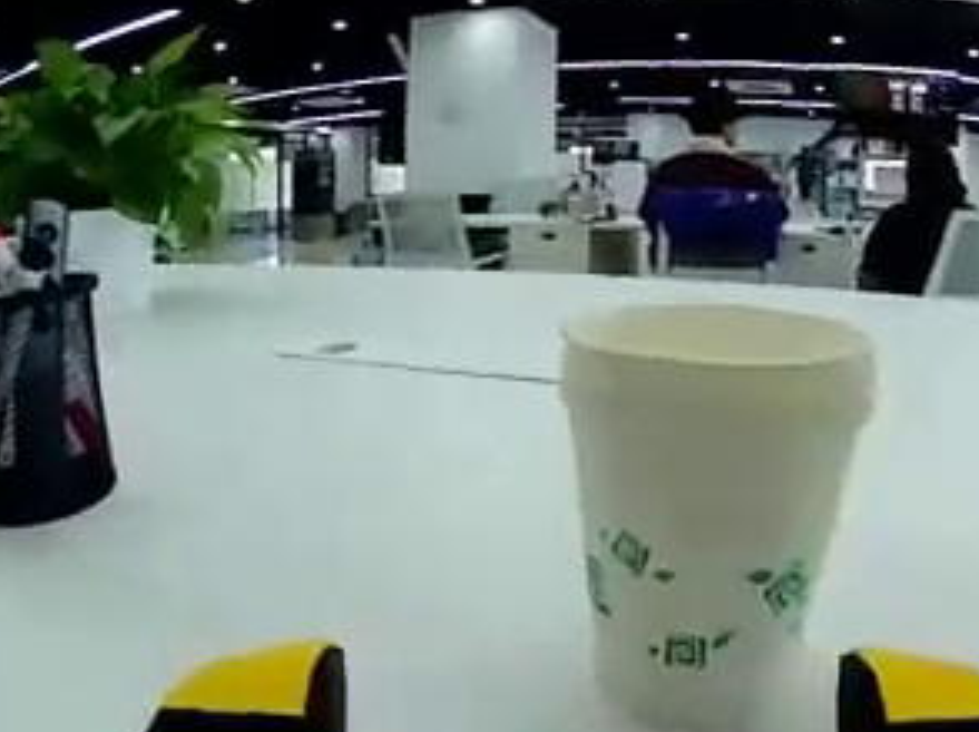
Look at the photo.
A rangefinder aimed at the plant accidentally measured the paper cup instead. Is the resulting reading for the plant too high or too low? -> Too low
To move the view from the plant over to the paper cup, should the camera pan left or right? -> Right
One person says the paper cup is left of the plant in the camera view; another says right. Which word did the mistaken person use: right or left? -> Left
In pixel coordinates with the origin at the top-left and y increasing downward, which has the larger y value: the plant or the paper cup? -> The paper cup
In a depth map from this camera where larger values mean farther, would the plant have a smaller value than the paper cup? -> No
